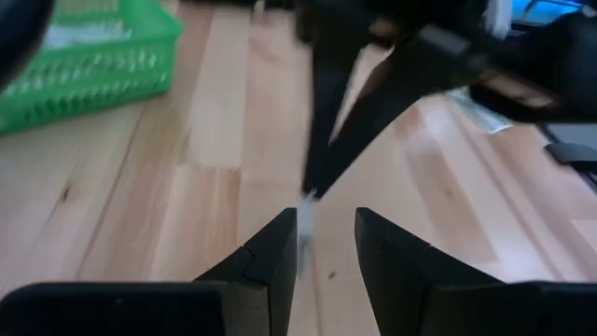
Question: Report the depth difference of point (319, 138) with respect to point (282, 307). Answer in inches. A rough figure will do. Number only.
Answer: 2

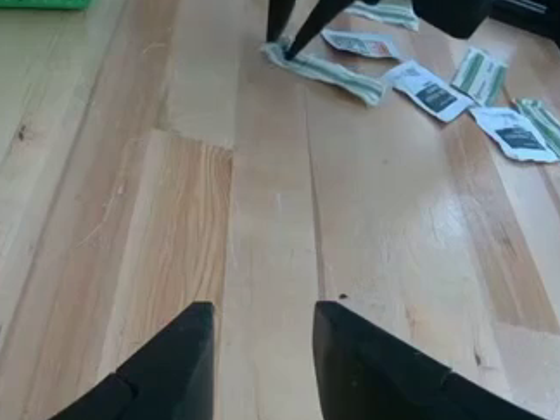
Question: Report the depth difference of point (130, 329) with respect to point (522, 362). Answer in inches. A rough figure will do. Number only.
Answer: -3

